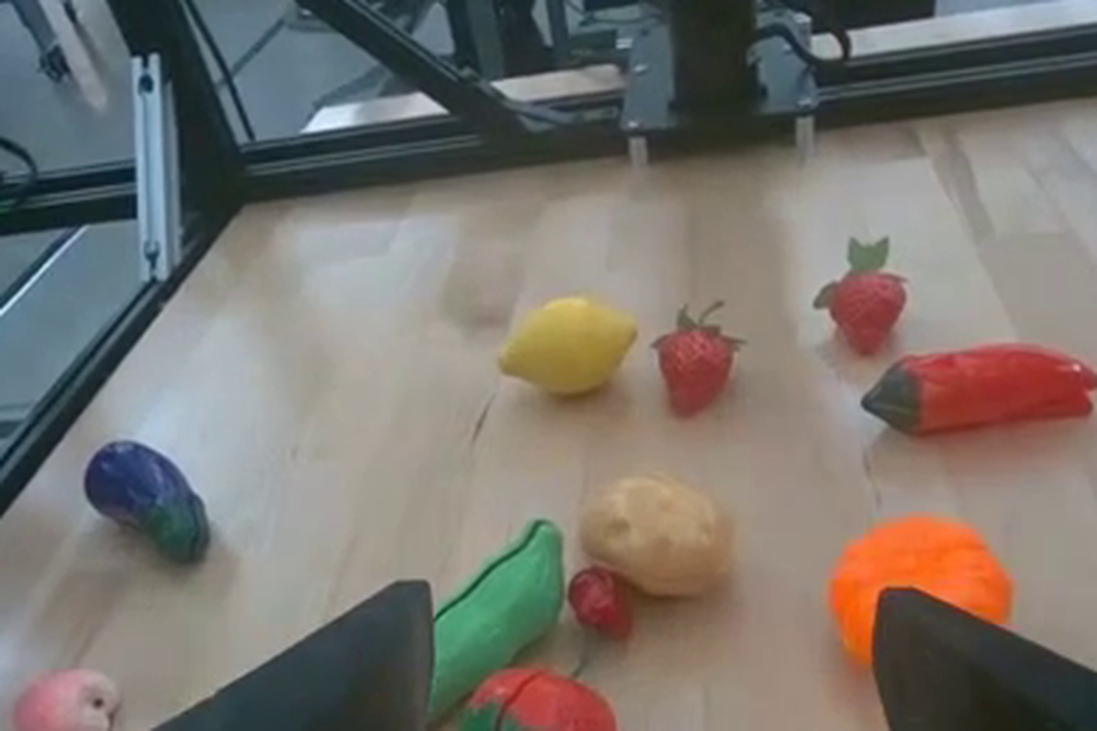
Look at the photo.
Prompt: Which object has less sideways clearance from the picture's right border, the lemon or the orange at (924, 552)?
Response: the orange

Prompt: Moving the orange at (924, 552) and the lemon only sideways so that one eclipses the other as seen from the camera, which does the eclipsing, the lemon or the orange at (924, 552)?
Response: the orange

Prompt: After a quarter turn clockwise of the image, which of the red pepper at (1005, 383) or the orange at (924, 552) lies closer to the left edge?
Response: the orange

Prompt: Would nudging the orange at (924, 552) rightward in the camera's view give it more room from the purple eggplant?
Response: yes

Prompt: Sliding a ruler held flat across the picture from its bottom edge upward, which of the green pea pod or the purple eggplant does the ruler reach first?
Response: the green pea pod

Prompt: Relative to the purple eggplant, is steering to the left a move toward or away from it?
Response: toward

